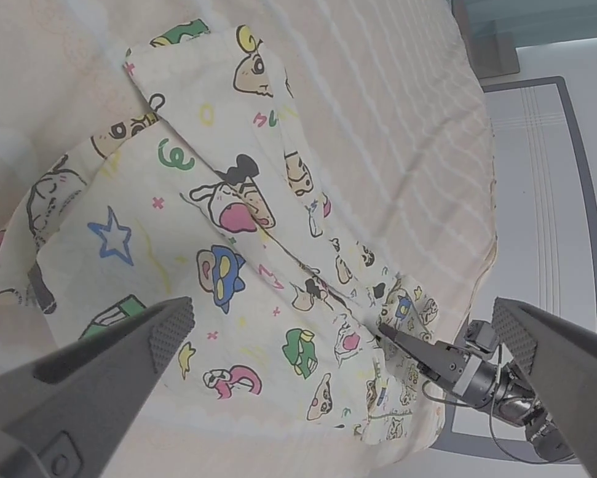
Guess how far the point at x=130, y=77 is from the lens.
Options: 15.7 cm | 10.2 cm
15.7 cm
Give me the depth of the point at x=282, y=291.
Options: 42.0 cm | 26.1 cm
26.1 cm
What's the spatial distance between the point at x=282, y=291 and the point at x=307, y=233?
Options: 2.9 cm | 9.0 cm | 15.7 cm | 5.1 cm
5.1 cm
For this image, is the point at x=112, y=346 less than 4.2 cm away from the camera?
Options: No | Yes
No
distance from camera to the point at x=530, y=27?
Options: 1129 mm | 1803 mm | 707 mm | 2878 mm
1129 mm
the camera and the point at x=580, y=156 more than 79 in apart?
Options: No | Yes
No
